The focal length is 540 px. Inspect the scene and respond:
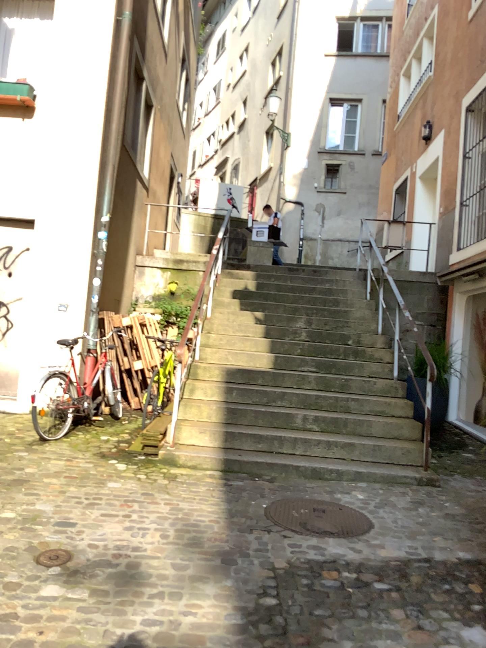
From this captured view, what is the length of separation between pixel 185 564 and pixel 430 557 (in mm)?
1387

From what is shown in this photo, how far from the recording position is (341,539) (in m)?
3.24

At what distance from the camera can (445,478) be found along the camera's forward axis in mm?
4730

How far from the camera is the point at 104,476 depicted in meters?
4.03

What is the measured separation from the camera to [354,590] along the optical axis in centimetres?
262

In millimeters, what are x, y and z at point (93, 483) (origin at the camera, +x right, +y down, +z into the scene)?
(-1078, 1156, 3852)

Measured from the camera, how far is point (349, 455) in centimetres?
480

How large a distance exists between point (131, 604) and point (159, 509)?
114 centimetres

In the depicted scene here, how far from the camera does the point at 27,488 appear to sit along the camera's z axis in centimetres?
365

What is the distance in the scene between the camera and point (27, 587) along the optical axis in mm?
2443

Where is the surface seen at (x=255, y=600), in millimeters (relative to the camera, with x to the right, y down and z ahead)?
(53, 1280, 2477)

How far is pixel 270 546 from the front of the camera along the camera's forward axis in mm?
3068

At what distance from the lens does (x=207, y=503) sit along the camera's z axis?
3.67 m

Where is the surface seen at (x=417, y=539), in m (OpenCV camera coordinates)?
(1.06, 1.33, 3.29)

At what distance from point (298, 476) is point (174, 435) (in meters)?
1.16
